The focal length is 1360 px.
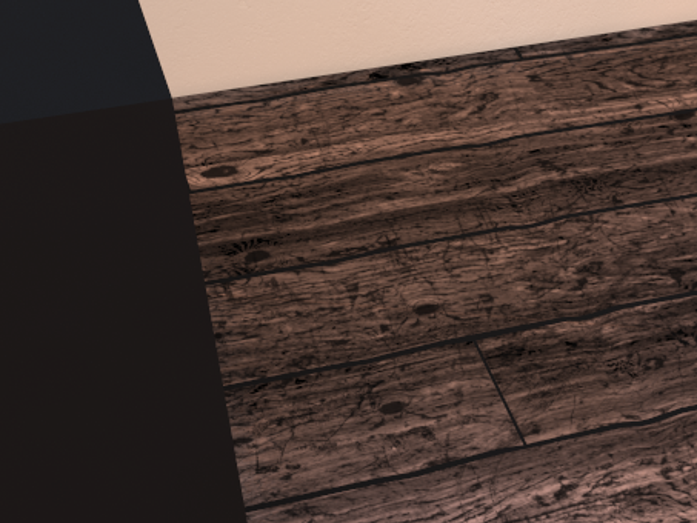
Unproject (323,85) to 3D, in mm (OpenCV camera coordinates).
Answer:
(-38, -287, 2287)

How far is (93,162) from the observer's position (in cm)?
90

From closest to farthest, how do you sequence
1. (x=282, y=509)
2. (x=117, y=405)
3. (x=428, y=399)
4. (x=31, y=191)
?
1. (x=31, y=191)
2. (x=117, y=405)
3. (x=282, y=509)
4. (x=428, y=399)

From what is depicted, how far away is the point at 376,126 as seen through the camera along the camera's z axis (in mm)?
2200

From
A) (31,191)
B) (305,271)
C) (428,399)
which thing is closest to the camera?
(31,191)

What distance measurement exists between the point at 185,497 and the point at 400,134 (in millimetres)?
1080

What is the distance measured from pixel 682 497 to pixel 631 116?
30.9 inches

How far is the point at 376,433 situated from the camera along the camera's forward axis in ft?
5.66

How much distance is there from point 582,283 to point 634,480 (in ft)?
1.17

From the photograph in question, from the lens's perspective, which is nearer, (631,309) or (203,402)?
(203,402)

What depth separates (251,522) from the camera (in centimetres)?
163

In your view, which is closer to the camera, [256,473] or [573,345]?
[256,473]

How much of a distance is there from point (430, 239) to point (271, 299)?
255mm

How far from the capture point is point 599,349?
1.82 meters

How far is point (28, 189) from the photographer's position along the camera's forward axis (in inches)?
35.7

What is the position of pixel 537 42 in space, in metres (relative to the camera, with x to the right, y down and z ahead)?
(0.33, -0.38, 2.37)

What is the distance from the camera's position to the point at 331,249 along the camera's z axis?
1982mm

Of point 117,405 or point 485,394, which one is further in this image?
point 485,394

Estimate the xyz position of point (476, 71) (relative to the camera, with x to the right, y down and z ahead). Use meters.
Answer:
(0.22, -0.32, 2.31)

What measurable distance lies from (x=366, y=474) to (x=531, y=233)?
1.67 ft

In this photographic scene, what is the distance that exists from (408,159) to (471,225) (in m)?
0.18

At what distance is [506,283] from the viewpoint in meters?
1.92

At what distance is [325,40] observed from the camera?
7.41 feet
